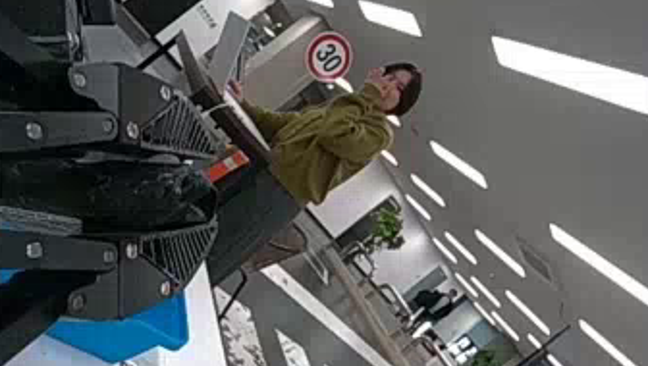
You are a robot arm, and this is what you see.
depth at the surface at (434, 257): 24.1 feet
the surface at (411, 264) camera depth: 24.0 feet
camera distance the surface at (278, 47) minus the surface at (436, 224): -4.2 feet
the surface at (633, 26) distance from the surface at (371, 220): 17.8 feet
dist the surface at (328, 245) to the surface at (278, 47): 10.8 feet
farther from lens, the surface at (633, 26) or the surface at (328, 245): The surface at (328, 245)
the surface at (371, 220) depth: 23.8 feet
